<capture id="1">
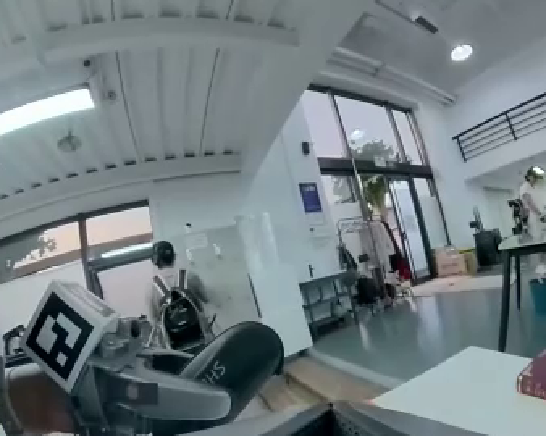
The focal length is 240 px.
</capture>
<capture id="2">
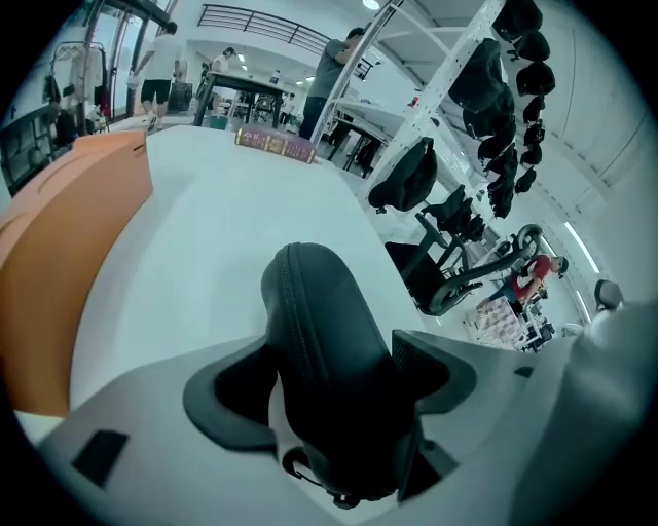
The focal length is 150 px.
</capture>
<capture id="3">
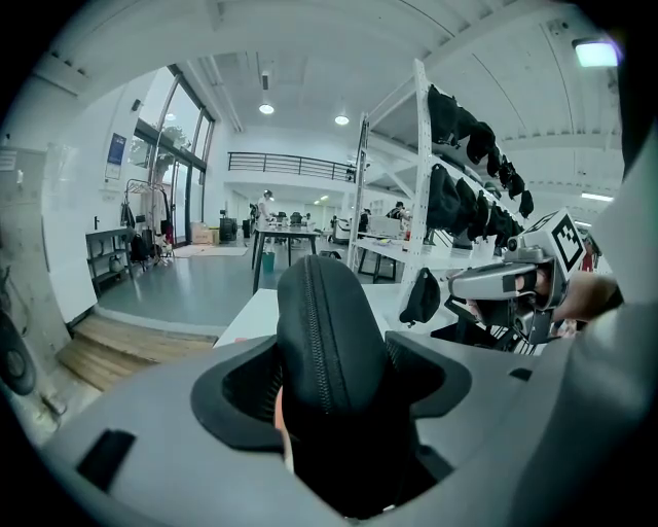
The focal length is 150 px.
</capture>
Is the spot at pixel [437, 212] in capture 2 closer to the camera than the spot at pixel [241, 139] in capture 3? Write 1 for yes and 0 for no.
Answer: 1
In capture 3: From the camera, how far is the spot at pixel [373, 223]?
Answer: 2.55 m
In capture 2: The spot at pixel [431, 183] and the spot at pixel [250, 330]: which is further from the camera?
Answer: The spot at pixel [431, 183]
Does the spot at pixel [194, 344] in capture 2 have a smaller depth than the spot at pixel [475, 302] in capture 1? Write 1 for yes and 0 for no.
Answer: 1
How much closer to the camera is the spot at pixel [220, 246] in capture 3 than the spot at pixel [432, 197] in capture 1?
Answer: 1.05 m
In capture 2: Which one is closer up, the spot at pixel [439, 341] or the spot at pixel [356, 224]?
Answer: The spot at pixel [439, 341]
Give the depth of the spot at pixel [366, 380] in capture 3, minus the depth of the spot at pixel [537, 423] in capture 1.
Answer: -0.09 m
